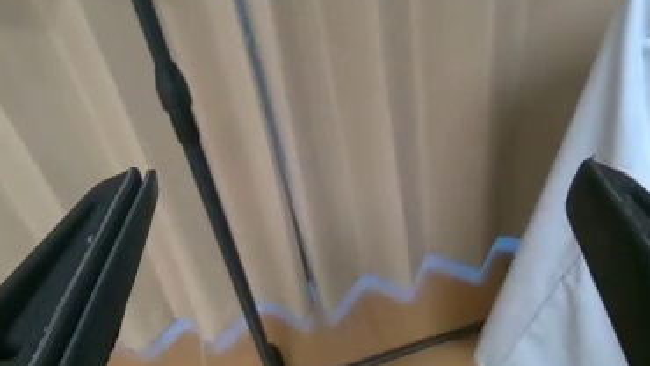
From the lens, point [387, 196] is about 112 centimetres away.
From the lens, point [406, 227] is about 118 centimetres away.
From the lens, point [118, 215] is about 14 centimetres away.
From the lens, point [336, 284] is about 127 centimetres away.
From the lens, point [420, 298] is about 131 centimetres away.
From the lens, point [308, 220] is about 110 centimetres away.
